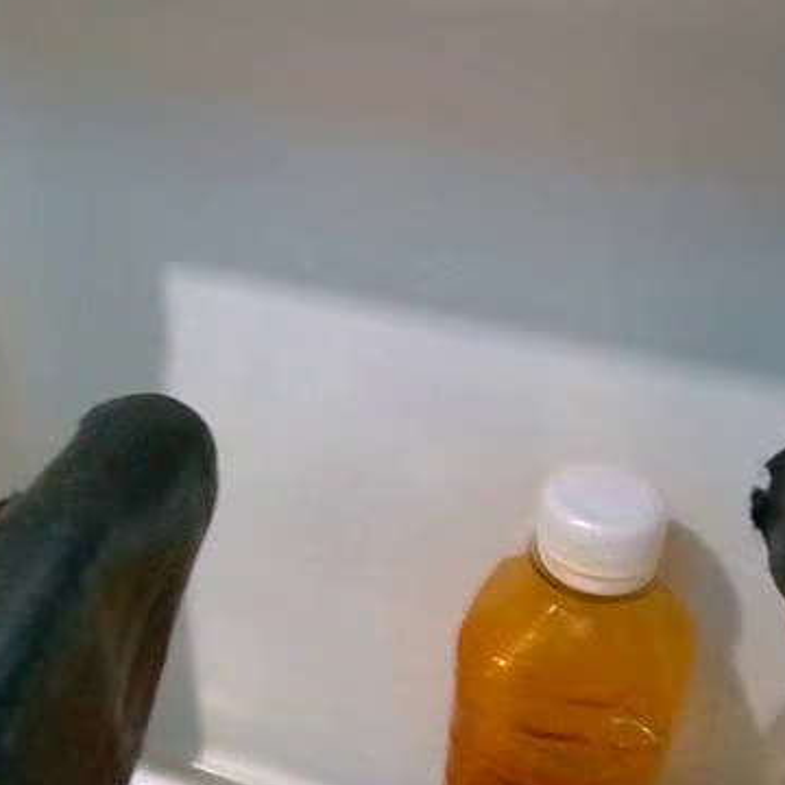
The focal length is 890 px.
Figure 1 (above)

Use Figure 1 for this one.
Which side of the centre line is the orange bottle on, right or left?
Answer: Right.
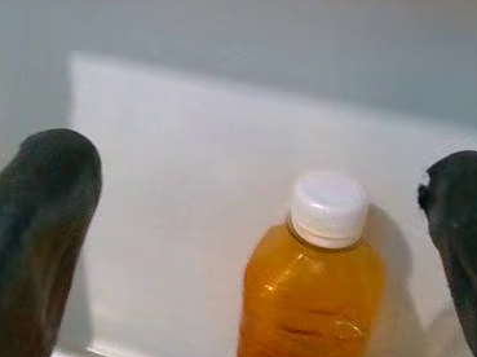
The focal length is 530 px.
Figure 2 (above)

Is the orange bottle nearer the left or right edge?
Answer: Right.
